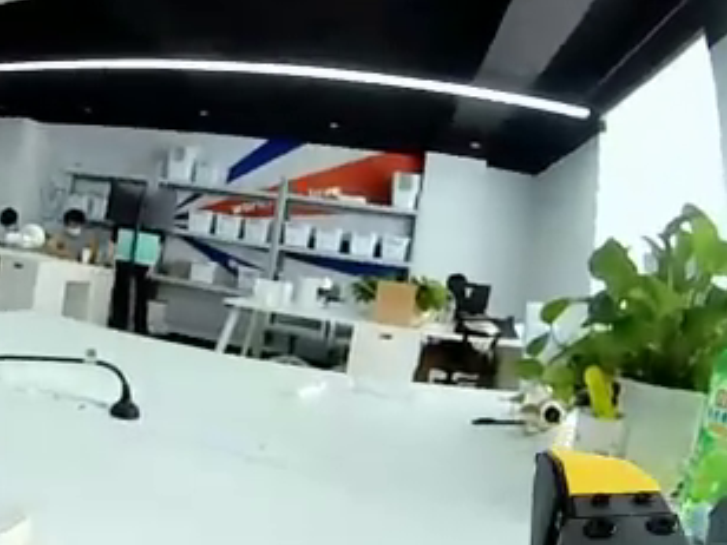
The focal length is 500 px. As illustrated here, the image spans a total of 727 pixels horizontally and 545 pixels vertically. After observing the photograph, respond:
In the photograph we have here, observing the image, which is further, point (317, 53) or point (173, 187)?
point (173, 187)

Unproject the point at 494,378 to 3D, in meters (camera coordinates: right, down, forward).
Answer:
(0.926, 0.736, 3.332)

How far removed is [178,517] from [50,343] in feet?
2.066

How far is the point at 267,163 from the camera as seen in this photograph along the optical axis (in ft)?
17.893

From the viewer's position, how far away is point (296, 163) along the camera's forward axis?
5465 mm

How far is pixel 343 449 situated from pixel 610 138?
4158mm

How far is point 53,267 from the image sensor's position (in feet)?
10.181

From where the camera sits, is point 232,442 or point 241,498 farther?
point 232,442

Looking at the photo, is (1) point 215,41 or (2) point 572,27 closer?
(2) point 572,27

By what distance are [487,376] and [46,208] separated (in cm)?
501.8

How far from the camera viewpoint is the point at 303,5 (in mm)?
3290

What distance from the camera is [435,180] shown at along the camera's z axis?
5.345 metres

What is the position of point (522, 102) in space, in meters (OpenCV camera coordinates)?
(1.314, -1.303, 3.667)

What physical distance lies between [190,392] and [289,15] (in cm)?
349.4

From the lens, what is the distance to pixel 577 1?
2534 millimetres

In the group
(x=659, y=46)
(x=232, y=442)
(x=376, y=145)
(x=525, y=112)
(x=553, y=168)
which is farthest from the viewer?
(x=376, y=145)

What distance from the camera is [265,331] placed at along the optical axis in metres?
4.636

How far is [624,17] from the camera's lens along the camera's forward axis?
2.689 m

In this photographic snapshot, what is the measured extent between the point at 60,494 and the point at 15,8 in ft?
14.514

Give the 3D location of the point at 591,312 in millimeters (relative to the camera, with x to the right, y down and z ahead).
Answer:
(304, 57, 610)

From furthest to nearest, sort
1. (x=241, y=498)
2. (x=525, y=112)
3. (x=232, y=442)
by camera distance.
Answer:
(x=525, y=112)
(x=232, y=442)
(x=241, y=498)

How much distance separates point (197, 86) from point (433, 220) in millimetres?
2889

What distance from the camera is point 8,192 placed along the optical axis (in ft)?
14.778
